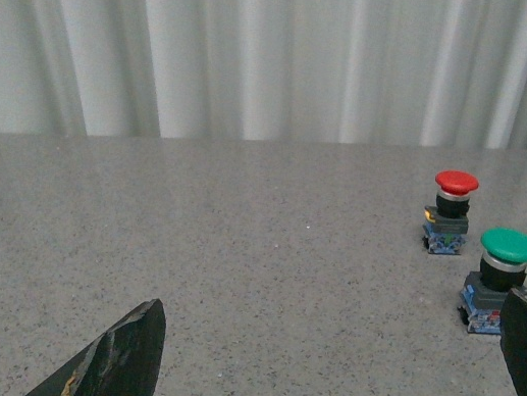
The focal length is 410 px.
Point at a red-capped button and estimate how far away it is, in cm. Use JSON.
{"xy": [455, 182], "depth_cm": 37.0}
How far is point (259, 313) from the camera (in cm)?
32.1
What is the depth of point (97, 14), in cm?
62.2
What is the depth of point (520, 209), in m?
0.491
